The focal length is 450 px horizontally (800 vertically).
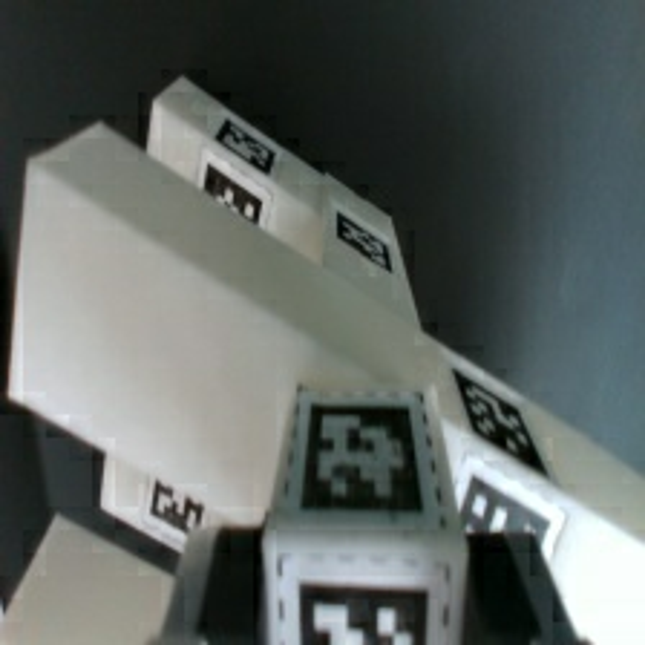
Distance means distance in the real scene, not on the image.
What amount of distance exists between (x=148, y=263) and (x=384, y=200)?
11.9 cm

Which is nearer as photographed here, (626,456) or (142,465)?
(142,465)

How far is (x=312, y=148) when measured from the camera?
18.9 centimetres

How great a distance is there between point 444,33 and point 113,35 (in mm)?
131

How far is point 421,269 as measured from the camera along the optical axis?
19.9 cm

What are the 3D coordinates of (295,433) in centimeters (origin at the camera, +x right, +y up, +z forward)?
(-0.6, -1.1, 7.8)

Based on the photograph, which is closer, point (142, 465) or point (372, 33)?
point (142, 465)

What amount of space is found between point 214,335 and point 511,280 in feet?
0.483

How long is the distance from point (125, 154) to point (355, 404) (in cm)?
6.5

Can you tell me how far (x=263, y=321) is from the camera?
0.095 m

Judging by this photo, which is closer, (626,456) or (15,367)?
(15,367)

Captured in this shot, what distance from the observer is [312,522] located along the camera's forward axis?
0.065m

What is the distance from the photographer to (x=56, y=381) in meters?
0.098

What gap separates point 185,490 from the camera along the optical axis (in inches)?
4.05

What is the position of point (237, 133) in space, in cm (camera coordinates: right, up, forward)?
(-3.4, 3.9, 17.0)

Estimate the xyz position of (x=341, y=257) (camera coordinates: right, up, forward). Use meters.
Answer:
(0.004, 0.010, 0.139)

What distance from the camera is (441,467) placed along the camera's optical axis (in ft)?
0.240

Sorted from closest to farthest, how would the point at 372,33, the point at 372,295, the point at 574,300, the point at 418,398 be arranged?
the point at 418,398 → the point at 372,295 → the point at 372,33 → the point at 574,300

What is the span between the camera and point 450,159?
0.620 ft

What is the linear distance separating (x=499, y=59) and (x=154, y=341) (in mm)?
148

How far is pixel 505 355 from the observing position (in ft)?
0.677

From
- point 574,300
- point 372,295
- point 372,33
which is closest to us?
point 372,295

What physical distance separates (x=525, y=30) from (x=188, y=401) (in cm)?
15.3
